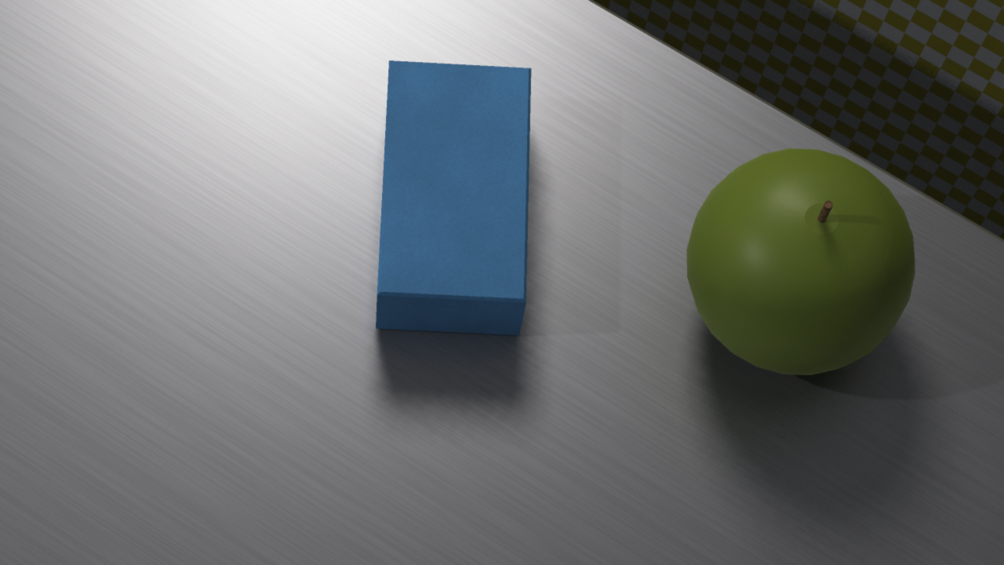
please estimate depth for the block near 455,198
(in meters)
0.661 m or so.
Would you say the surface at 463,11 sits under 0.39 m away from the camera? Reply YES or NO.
NO.
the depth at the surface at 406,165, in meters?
Around 0.665 m.
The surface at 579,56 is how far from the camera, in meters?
It's roughly 0.717 m from the lens.
